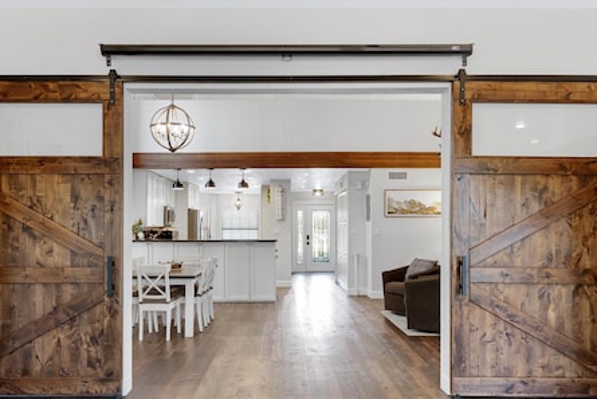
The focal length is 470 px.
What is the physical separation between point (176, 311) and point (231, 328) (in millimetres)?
877

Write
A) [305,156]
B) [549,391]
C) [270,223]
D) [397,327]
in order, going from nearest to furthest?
[549,391], [397,327], [305,156], [270,223]

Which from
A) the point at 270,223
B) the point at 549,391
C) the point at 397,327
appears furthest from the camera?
the point at 270,223

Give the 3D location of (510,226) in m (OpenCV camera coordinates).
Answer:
(1.60, 0.21, 3.62)

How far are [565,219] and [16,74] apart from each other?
4.33m

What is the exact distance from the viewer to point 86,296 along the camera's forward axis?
3443mm

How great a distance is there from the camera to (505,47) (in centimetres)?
378

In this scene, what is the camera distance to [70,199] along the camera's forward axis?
11.4 feet

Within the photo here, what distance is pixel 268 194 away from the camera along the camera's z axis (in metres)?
11.0

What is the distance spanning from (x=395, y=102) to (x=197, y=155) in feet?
11.1

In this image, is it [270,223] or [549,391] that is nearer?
[549,391]

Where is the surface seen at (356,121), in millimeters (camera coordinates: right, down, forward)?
(940, -1268, 7904)

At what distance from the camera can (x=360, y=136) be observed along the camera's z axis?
25.9 feet

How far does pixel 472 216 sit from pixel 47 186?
324 cm

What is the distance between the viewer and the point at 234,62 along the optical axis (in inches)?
145

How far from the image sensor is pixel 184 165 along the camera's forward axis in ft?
25.9

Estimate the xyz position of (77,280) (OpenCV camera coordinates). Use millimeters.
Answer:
(-1681, 612, 3441)

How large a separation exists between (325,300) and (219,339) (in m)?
3.51

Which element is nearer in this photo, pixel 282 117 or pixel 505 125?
pixel 505 125

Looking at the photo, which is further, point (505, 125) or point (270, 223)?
point (270, 223)

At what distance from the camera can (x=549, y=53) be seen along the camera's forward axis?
379 cm

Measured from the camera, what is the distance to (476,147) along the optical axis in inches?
145

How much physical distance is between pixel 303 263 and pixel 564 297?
10934 millimetres
